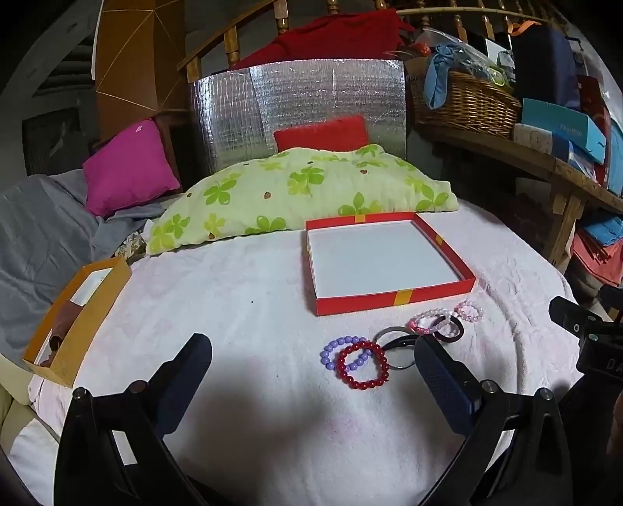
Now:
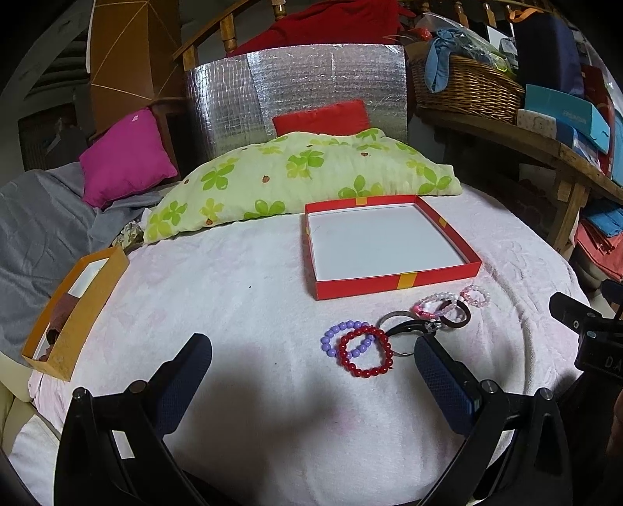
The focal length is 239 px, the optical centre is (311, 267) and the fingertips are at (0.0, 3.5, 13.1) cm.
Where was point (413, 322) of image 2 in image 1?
[408, 337]
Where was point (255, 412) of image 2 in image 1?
[257, 421]
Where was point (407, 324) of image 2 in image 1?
[402, 339]
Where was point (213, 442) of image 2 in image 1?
[214, 448]
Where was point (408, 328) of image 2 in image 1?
[403, 343]
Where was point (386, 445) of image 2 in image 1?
[383, 453]
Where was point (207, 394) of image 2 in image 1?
[210, 403]
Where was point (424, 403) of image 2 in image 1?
[417, 414]
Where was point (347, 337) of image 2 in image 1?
[345, 352]
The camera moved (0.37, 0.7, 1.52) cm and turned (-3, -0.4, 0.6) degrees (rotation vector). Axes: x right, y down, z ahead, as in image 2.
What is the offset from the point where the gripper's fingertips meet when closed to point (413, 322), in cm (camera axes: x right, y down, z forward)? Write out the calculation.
Same point in image 1: (408, 337)
Lens distortion: small
Without the rotation = (408, 337) rotated by (3, 0.4, -0.6) degrees = (409, 323)
Shift in x = 409 - 413 = -4 px, too small to triangulate
Estimated depth: about 26.5 cm
Right of the camera: about 12.4 cm
Down from the camera: about 6.7 cm
From the fingertips = (right, down, depth) - fingertips = (12.4, 6.7, 26.5) - (0.0, 3.5, 13.1) = (12.4, 3.2, 13.4) cm
Would closing now pinch that exact spot? no
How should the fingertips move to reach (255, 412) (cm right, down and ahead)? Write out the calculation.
Same point in image 1: (257, 421)
Lens distortion: too large to triangulate
Estimated depth: about 21.5 cm
Right of the camera: about -5.9 cm
Down from the camera: about 15.3 cm
From the fingertips = (right, down, depth) - fingertips = (-5.9, 15.3, 21.5) - (0.0, 3.5, 13.1) = (-5.9, 11.8, 8.4) cm
Would closing now pinch that exact spot? no
